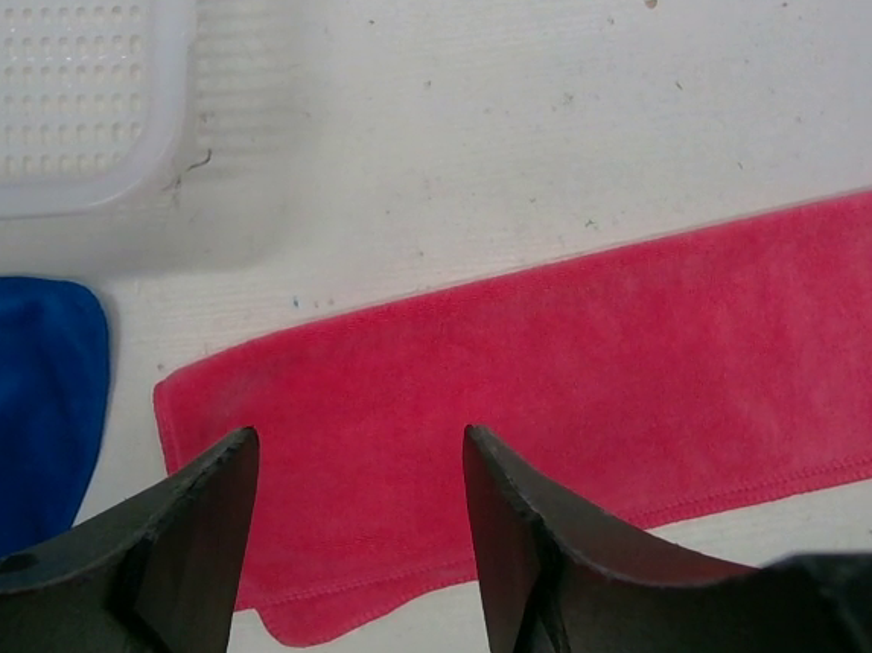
The Euclidean distance from the gripper fingertips to the white basket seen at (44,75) is 29.0 centimetres.
Along the gripper's pointing direction, the blue towel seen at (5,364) lies ahead of the fingertips by 10.1 centimetres.
Compared with the fingertips, the cloth seen at (681,376) sits off to the side by 15.4 centimetres to the right.
To be level with the cloth seen at (681,376), the gripper must still advance 10.2 centimetres.
I need to move sideways to line up with the blue towel, and the move is 18.1 centimetres to the left.
